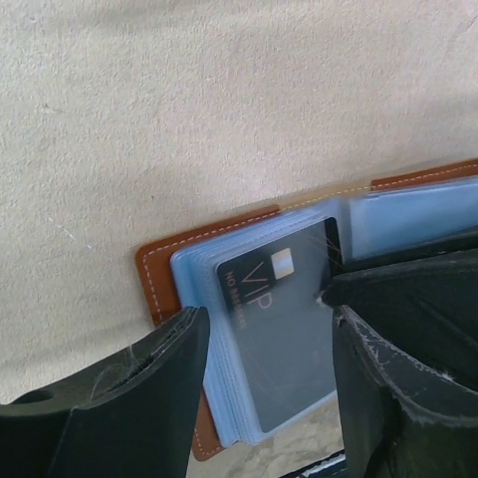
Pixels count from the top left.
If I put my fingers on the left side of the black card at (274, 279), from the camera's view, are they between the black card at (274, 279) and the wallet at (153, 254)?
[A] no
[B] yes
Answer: [B] yes
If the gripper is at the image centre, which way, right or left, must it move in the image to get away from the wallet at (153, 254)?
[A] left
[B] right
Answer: [B] right
